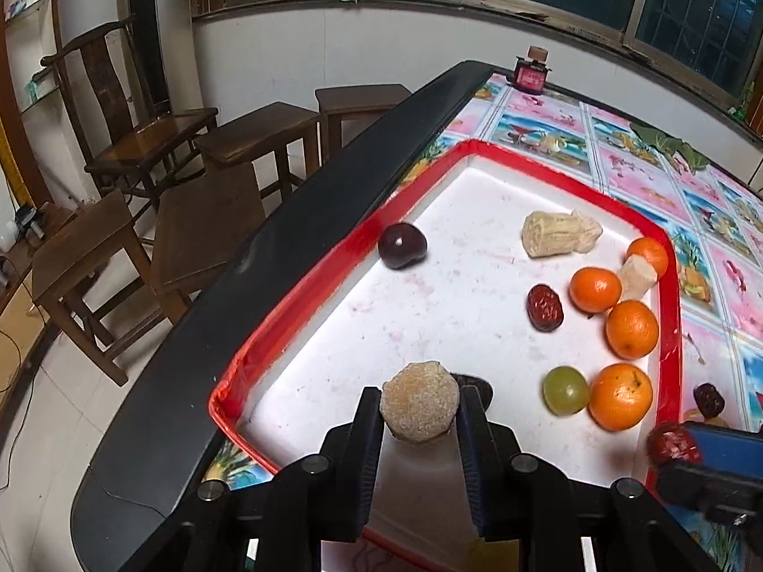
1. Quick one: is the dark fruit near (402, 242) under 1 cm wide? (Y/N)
N
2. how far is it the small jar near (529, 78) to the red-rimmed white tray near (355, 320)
55.9 cm
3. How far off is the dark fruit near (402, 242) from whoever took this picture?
20.7 cm
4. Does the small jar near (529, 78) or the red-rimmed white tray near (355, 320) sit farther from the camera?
The small jar
